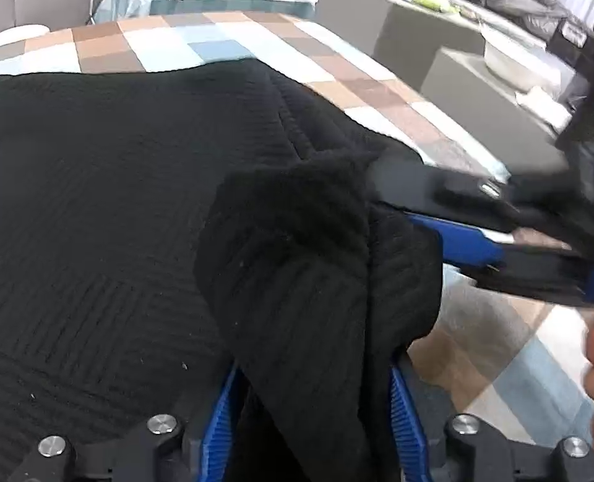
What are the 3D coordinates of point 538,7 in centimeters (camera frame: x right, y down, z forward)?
(200.4, -200.8, 230.9)

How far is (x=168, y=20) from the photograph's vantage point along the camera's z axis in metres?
0.50

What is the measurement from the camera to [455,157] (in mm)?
392

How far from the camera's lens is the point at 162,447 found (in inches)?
2.81

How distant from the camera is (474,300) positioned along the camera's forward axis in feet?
0.81

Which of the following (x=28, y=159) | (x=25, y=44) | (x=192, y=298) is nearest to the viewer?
(x=192, y=298)

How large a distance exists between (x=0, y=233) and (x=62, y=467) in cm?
19.1

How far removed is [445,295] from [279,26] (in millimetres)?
517

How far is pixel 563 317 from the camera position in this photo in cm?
25.8

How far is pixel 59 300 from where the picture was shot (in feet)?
0.55

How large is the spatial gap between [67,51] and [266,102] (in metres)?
0.31

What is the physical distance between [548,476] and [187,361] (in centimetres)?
14.8

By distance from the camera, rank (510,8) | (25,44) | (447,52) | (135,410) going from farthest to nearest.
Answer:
(510,8), (447,52), (25,44), (135,410)

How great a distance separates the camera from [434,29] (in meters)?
0.90

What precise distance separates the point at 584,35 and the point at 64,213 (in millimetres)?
907

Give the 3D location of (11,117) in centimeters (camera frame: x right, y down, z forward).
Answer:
(-25.7, -11.5, 26.3)

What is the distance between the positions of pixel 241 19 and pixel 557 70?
623 mm

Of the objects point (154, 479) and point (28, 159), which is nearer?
point (154, 479)

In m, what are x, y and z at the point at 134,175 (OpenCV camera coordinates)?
(-0.108, -0.045, 0.239)

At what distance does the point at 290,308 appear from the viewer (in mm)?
101

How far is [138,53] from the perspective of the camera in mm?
398

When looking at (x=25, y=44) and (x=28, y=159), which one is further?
(x=25, y=44)

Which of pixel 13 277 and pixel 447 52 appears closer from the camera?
pixel 13 277
